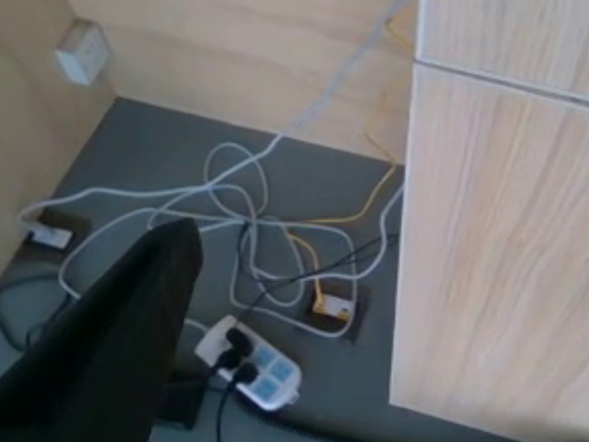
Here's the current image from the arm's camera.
the surface at 529,267 compared to the surface at 87,130, nearer: the surface at 529,267
the surface at 444,47 compared to the surface at 200,49, nearer: the surface at 444,47
estimated depth of the surface at 228,281: 1074 millimeters
lens-to-surface at 73,95 distance: 1176 millimeters
the surface at 313,239 camera distance: 1099 millimeters
